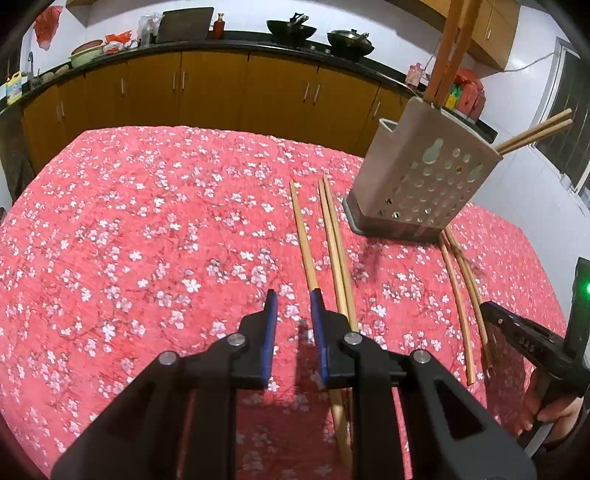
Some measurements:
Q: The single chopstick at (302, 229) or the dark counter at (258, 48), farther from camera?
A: That's the dark counter.
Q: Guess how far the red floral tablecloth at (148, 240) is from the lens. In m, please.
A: The depth is 0.16 m.
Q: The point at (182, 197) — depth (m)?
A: 0.20 m or so.
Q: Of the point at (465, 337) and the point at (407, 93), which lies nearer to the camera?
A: The point at (465, 337), it seems.
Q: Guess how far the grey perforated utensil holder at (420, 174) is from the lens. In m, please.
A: The depth is 0.17 m.
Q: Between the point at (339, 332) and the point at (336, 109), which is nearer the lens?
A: The nearer one is the point at (339, 332).
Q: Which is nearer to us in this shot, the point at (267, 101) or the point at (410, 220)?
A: The point at (410, 220), I think.
